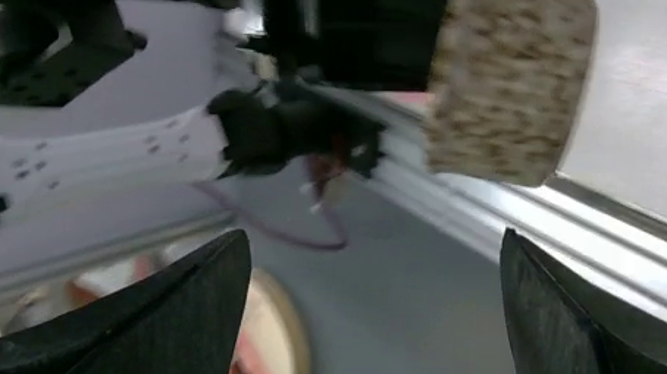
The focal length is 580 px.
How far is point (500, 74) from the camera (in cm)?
16.0
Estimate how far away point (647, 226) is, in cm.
40.1
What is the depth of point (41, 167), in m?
0.47
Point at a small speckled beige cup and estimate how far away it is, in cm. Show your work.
Pixel: (514, 49)
Endpoints: (434, 60), (579, 96)
Size in the image = √((579 − 434)² + (96 − 60)²) = 149 px
Physical size ≈ 4.2 cm
Depth = focal length × physical size ÷ size in the image = 580 × 4.2 ÷ 149 = 16.3 cm
